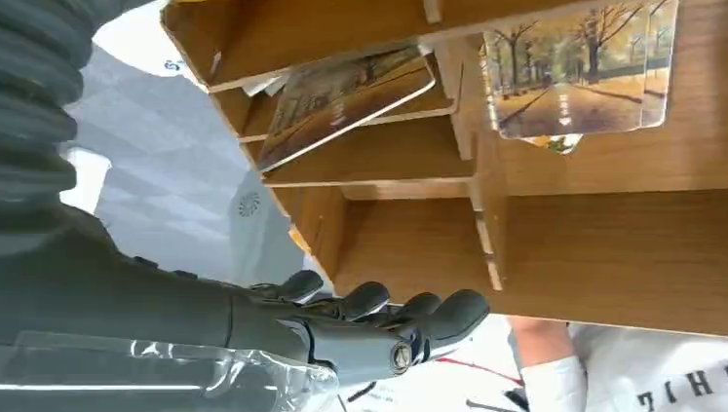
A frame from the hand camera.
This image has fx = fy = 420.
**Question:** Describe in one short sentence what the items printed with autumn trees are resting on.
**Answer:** They are resting on a brown wooden shelf unit.

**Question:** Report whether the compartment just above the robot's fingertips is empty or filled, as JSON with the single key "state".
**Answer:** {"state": "empty"}

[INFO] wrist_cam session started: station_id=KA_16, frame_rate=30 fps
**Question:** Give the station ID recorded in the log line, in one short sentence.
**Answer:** The station ID is KA_16.

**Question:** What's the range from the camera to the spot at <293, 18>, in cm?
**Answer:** 16.8

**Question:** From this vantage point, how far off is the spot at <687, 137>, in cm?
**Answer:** 16.8

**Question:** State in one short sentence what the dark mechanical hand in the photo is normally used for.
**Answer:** It is normally used for grasping and handling objects.

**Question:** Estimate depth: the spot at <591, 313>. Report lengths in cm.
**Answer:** 17.9

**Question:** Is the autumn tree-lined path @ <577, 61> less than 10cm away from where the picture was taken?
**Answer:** no

